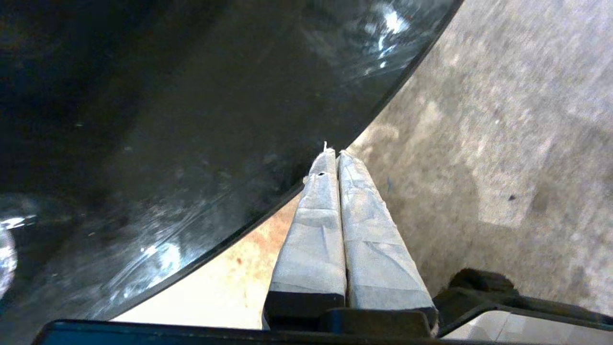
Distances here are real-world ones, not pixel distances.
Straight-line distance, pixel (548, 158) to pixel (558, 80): 16.1 cm.
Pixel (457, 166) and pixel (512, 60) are 24.5 cm apart.
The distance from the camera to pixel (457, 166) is 61.7 cm.
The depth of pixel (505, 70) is 62.1 cm.
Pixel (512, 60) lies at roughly 62.2 cm from the camera.
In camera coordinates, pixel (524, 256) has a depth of 61.9 cm.
